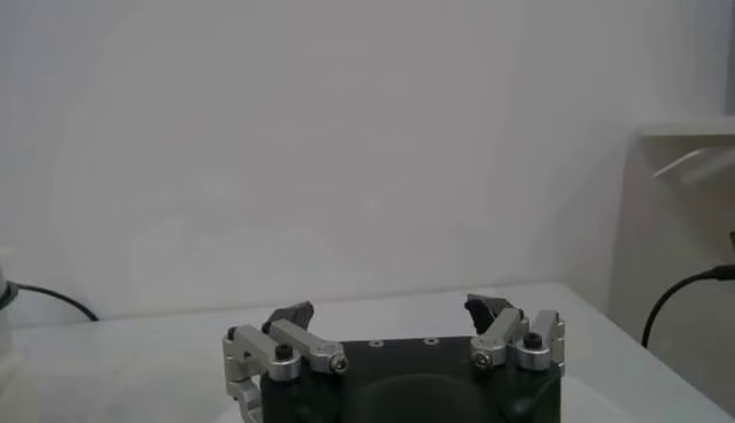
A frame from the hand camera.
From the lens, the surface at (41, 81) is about fifty-one centimetres away.
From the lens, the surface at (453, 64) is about forty-nine centimetres away.
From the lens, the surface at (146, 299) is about fifty-nine centimetres away.
